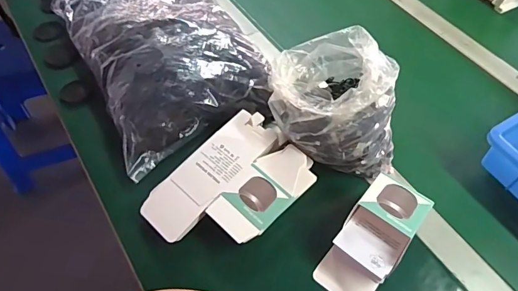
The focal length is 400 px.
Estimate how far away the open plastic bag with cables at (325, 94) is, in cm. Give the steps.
Endpoints: (356, 26), (356, 175)
Real size: about 21.4 cm
Apparent size = 175 - 26 = 149 px
Distance from the camera = focal length * real size / apparent size = 400 * 21.4 / 149 = 57.4 cm
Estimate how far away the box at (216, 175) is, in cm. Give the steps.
Endpoints: (166, 241), (280, 132)
Real size: about 21.9 cm
Apparent size = sqrt((280 - 166)^2 + (241 - 132)^2) = 158 px
Distance from the camera = focal length * real size / apparent size = 400 * 21.9 / 158 = 55.4 cm
